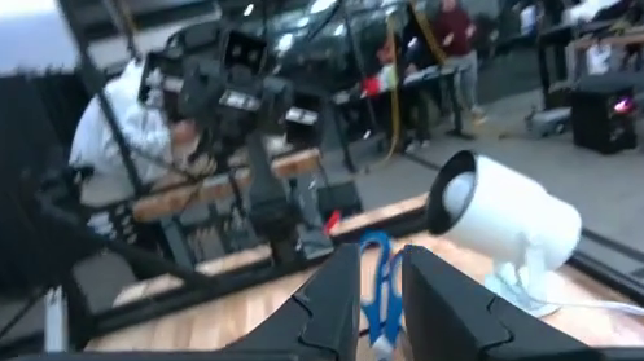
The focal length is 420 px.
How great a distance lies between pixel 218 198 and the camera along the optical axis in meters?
1.770

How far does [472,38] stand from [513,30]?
470mm

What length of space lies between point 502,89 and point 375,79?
1.605 m

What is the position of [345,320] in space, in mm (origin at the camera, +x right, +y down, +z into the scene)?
(4, 22, 66)

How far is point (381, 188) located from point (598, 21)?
2220 mm

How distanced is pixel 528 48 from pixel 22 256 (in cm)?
519.9

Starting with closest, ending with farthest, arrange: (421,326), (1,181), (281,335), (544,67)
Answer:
(281,335)
(421,326)
(1,181)
(544,67)

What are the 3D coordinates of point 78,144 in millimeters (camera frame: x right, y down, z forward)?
(-1057, -156, 1897)

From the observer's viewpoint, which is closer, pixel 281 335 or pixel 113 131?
pixel 281 335

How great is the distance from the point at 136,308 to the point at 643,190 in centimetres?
282.0

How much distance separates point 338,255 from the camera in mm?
97

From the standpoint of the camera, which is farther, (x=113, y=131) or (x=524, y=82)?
(x=524, y=82)

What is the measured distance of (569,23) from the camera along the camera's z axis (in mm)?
3546

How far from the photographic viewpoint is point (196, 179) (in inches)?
71.50

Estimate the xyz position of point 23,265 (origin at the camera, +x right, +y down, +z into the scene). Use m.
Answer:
(-2.385, 0.690, 3.481)

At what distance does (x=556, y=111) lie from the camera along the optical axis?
3.873 metres

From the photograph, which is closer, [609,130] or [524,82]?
[609,130]

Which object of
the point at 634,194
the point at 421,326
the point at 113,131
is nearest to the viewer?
the point at 421,326

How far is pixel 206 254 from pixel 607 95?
9.726ft

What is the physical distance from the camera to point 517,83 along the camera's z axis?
4.689 metres

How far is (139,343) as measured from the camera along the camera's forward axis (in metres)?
0.672

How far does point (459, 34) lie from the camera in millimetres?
4389

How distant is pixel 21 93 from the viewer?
10.633 feet
